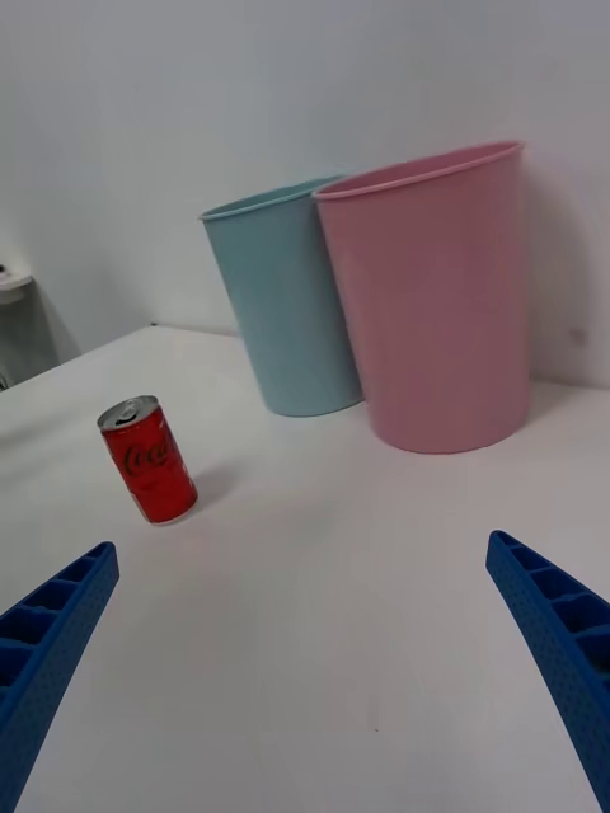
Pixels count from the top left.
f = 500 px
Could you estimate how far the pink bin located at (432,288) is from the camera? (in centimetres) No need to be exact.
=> 36 centimetres.
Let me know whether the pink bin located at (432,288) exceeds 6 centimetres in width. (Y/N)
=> Y.
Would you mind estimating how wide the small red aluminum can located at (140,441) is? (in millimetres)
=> 49 millimetres.
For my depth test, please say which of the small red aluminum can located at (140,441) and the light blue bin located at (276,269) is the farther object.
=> The light blue bin.
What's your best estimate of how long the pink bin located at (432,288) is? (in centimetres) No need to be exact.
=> 27 centimetres.
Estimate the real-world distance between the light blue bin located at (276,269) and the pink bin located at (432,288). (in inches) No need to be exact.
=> 7 inches.
